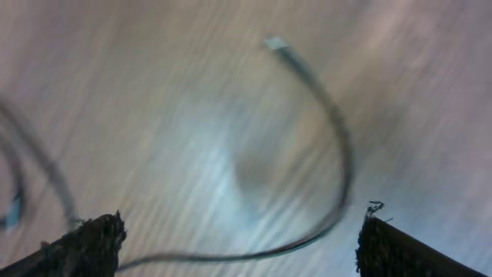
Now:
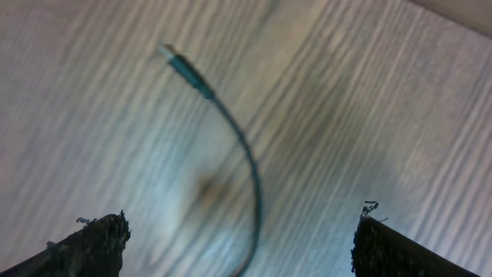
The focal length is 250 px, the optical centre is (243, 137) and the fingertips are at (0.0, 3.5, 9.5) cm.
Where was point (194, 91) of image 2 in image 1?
[291, 74]
